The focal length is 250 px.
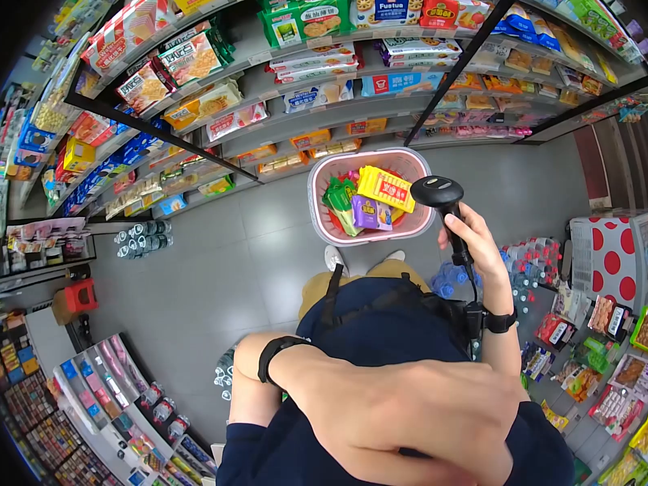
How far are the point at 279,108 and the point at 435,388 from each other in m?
0.90

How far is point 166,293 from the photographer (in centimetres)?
195.2

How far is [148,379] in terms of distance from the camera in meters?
1.60

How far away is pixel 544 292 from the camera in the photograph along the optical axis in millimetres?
1112

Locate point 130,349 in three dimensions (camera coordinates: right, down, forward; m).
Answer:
(-1.786, 0.917, 1.587)

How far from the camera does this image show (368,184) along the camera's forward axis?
80.4 centimetres

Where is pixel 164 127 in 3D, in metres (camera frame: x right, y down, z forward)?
(-0.533, -0.384, 0.635)

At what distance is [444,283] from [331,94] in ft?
3.83

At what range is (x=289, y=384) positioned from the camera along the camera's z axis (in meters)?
0.17

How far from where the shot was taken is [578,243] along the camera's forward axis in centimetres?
124.9

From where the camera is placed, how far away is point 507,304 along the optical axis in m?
0.33

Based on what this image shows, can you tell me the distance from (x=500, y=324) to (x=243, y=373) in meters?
0.43

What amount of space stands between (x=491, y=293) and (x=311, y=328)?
35.9 cm

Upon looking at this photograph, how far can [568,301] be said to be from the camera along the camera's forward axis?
0.78 meters

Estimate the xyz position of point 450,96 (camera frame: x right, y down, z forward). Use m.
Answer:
(0.528, -0.647, 0.837)

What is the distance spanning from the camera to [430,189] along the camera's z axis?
1.213 ft
